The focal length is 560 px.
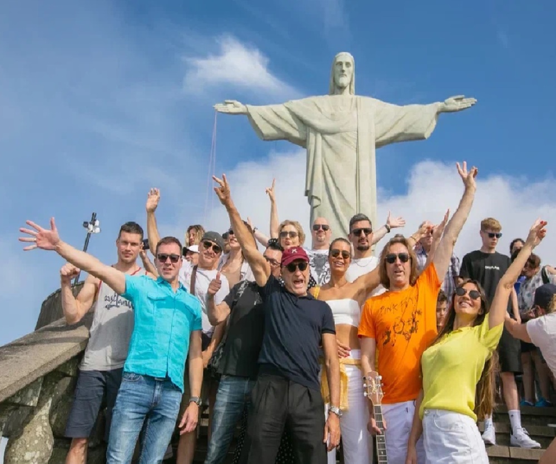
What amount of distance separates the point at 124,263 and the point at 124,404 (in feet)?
3.70

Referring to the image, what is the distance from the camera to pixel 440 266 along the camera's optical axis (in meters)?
3.88

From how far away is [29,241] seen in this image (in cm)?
363

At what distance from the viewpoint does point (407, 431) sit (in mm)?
3451

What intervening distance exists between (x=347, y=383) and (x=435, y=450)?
71 cm

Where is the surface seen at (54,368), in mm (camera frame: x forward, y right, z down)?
(3906, -1568, 958)

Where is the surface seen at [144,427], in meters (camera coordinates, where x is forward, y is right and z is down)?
(3.81, -0.91, 1.33)

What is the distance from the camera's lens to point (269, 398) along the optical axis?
3332 millimetres

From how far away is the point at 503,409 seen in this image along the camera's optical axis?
5.35 m

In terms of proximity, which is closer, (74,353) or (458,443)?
(458,443)

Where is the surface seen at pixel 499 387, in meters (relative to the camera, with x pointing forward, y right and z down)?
(5.77, 2.29, 1.61)

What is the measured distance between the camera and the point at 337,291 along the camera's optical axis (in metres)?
4.16

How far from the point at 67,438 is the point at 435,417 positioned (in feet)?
8.56

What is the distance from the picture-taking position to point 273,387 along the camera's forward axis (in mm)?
3377

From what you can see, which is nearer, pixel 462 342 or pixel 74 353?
pixel 462 342

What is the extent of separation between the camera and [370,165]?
9938mm

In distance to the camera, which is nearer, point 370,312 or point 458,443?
point 458,443

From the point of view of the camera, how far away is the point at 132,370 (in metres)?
3.65

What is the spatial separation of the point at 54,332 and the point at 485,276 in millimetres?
4129

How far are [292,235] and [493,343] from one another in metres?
2.16

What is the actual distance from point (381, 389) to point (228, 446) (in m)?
1.11
